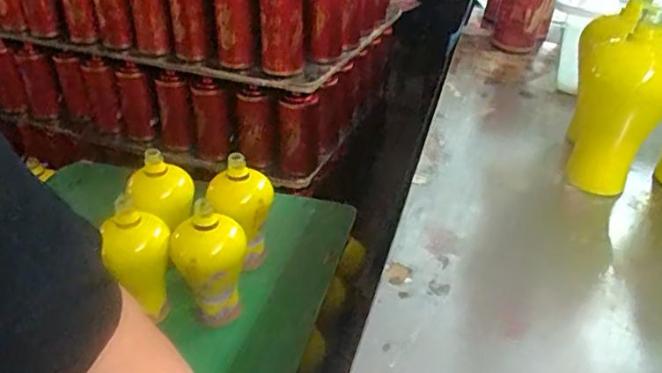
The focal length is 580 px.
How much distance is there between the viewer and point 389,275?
56.3 cm

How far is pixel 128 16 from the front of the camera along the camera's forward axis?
3.949 feet

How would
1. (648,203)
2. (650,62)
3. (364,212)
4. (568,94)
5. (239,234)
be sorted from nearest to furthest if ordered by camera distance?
1. (650,62)
2. (648,203)
3. (239,234)
4. (568,94)
5. (364,212)

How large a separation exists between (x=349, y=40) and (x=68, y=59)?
2.086 ft

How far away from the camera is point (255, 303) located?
3.662 ft

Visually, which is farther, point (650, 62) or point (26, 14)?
point (26, 14)

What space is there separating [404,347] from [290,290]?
656 millimetres

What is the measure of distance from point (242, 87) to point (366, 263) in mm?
444

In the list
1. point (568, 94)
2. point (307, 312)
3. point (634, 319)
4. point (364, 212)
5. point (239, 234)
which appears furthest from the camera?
point (364, 212)

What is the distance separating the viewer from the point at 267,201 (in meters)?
0.95

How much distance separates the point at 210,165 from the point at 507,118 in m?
0.71

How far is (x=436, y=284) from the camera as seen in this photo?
55.7cm

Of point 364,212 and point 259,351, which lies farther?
point 364,212

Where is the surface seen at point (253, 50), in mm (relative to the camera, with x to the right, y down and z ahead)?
(-156, -272, 1154)

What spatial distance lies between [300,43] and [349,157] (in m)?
0.50

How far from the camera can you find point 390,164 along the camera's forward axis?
158.2cm

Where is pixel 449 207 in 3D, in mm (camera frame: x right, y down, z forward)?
(139, 24, 675)

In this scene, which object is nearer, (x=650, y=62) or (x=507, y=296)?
(x=507, y=296)

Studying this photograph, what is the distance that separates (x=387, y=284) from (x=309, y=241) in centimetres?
61.6

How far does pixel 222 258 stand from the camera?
0.84 meters

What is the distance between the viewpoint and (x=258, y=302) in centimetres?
112.0

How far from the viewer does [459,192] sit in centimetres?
70.9

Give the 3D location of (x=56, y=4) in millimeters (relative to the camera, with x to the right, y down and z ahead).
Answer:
(-590, -391, 1240)
